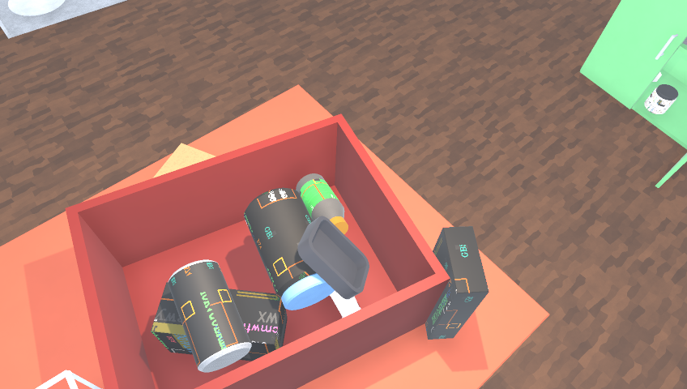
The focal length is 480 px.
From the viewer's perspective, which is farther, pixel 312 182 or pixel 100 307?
pixel 312 182

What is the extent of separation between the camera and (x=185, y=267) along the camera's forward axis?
0.58 meters

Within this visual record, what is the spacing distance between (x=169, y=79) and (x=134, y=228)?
1491mm

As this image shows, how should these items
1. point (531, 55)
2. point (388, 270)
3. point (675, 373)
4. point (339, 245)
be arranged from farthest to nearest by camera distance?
point (531, 55)
point (675, 373)
point (388, 270)
point (339, 245)

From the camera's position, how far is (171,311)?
617 millimetres

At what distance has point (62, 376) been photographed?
56.0cm

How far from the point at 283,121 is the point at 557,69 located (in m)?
1.68

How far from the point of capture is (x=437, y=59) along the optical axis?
2.15 metres

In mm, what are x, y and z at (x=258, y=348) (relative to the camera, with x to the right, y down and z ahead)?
(-112, 202, 623)

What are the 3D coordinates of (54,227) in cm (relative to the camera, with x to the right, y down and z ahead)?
(-48.0, 5.4, 79.0)

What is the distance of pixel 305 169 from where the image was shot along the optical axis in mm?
777

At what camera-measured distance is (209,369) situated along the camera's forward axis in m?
0.56

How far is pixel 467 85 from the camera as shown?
2066mm

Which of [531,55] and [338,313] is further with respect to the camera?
[531,55]

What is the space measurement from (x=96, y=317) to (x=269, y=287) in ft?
0.86

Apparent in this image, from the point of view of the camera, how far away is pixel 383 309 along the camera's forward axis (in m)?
0.56

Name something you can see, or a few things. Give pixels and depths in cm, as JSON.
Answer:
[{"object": "tray", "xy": [335, 256], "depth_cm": 61.7}, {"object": "can", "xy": [209, 315], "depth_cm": 55.5}, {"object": "box", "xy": [460, 283], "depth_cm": 56.6}, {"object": "bottle", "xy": [322, 200], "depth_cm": 69.5}]

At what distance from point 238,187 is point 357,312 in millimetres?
290
